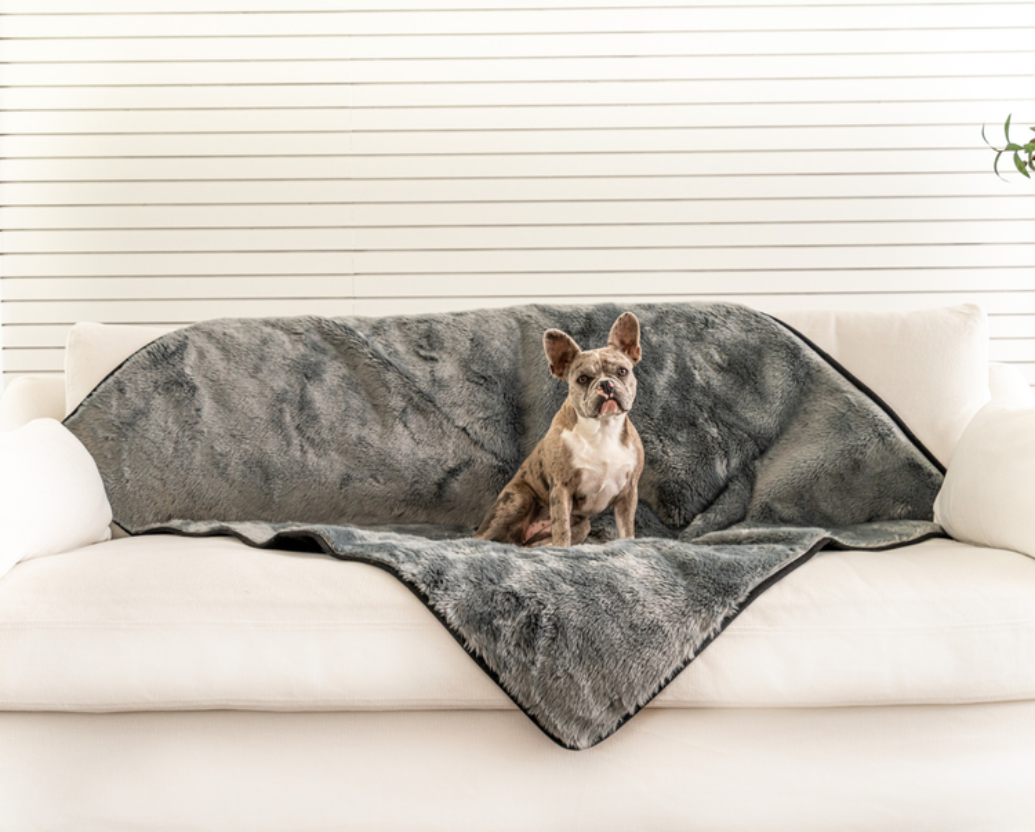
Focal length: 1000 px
Q1. Could you tell me how long the couch back cushion at (865, 345) is in the real world?
A1. 1.87 meters

Q2. Measure how far the gray faux fur blanket at (465, 435) and the couch back cushion at (865, 345) are from each other.
A2. 0.84 meters

Q3. Depth reading at the couch back cushion at (865, 345)?
A3. 2.06 meters

